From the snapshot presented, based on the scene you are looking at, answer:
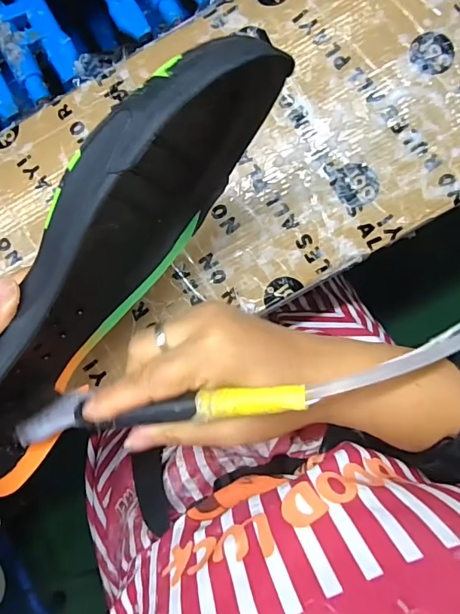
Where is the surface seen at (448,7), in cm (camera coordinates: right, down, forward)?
(16.7, -23.7, 35.1)

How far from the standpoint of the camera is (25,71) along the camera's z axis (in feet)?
1.21

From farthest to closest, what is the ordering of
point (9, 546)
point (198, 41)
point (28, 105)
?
point (9, 546), point (28, 105), point (198, 41)

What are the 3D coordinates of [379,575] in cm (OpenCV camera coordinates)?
(5.3, 9.8, 18.5)

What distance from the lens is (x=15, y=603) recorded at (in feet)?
3.19

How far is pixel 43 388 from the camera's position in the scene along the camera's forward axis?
26.9cm

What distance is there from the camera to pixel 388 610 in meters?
0.17

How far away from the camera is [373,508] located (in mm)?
210

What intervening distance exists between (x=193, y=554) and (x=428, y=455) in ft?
0.44

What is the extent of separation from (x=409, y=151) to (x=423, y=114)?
3.1 centimetres

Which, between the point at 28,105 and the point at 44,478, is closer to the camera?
the point at 28,105

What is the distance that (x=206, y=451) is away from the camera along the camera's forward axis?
13.53 inches

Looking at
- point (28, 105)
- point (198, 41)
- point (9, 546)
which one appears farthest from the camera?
point (9, 546)

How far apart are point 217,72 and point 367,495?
0.625ft

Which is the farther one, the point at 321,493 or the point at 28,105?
the point at 28,105

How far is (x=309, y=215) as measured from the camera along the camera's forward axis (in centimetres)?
35.1

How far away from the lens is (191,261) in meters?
0.35

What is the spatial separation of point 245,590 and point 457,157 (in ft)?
1.07

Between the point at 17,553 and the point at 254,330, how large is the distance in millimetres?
1051

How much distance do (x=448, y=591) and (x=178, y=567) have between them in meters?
0.12

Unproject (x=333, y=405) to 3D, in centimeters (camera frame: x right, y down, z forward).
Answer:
(4.9, 4.7, 23.8)

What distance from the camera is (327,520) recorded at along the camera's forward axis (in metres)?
0.21

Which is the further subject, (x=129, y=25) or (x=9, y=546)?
(x=9, y=546)
